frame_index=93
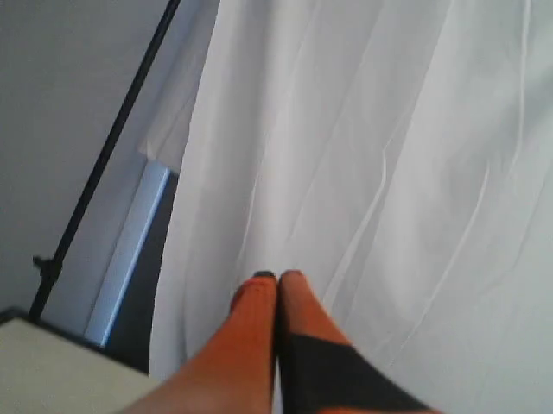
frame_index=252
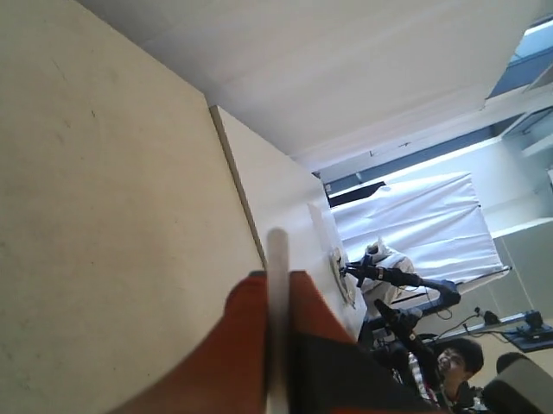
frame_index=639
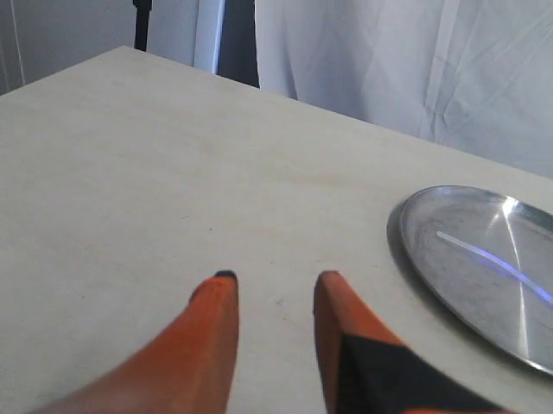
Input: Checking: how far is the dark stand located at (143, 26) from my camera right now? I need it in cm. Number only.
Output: 77.5
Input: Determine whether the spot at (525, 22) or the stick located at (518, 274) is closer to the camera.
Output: stick located at (518, 274)
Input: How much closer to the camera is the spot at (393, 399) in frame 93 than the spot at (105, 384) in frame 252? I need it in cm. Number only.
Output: 31.5
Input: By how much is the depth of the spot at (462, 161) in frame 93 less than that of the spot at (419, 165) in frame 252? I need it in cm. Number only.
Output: 321.1
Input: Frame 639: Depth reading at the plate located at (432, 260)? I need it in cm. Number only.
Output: 41.8
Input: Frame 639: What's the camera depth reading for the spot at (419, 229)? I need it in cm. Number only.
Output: 45.2
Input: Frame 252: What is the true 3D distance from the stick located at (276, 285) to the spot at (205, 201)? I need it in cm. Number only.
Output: 65.5
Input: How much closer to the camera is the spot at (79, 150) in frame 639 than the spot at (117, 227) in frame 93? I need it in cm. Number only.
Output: 60.4
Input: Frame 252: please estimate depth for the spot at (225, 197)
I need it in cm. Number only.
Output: 85.6
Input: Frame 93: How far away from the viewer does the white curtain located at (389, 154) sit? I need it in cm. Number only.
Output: 73.9
